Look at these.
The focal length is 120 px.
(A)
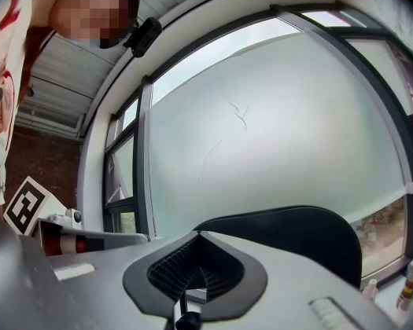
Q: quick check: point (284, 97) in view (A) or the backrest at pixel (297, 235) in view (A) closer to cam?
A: backrest at pixel (297, 235) in view (A)
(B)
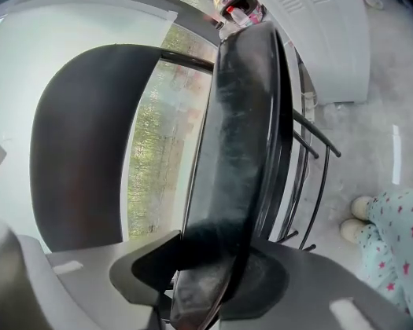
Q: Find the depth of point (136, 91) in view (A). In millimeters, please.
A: 1313
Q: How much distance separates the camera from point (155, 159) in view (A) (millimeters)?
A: 870
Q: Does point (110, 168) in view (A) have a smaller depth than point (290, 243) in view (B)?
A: Nope
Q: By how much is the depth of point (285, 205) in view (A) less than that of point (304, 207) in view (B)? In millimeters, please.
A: 73
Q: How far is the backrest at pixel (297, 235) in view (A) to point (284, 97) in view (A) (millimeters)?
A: 613
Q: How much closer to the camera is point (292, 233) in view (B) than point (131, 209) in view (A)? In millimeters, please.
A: 346
